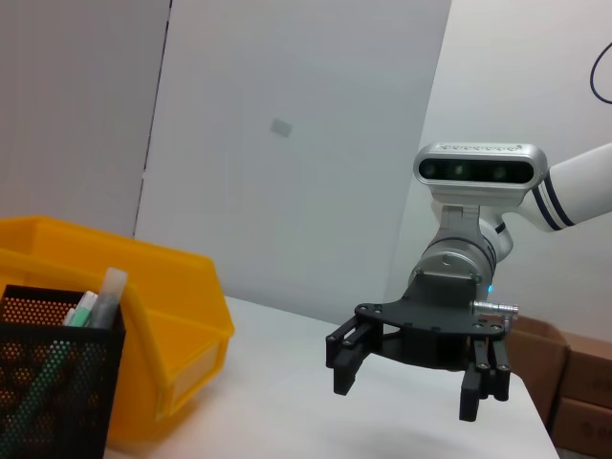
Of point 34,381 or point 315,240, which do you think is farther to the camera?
point 315,240

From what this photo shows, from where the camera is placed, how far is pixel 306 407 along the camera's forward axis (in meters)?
0.547

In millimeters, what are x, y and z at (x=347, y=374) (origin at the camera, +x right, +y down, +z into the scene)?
(32, 94, 386)

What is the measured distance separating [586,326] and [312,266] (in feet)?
5.583

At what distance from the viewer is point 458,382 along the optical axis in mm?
697

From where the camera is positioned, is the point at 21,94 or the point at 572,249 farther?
the point at 572,249

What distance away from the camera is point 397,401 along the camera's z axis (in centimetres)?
60.5

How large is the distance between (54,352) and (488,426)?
433mm

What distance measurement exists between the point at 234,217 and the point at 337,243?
0.161m

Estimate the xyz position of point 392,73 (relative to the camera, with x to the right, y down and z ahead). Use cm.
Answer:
(13.2, -22.7, 83.3)

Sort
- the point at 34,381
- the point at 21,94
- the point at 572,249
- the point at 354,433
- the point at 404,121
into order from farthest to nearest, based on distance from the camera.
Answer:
the point at 572,249, the point at 404,121, the point at 21,94, the point at 354,433, the point at 34,381

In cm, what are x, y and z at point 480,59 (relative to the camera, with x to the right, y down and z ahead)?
(66.3, -63.5, 215.4)

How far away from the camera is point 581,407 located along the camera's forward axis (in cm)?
176.7

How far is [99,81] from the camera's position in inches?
29.00

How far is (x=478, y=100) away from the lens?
216.3 cm

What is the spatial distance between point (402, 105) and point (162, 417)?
57.6cm

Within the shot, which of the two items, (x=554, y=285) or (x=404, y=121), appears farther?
(x=554, y=285)

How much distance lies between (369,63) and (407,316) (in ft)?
1.715

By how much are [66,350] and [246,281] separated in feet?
1.840

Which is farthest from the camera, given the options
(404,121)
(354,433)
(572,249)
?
(572,249)

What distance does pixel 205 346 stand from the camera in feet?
1.583

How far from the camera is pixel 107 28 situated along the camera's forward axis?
0.728 metres

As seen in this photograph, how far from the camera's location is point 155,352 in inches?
15.69
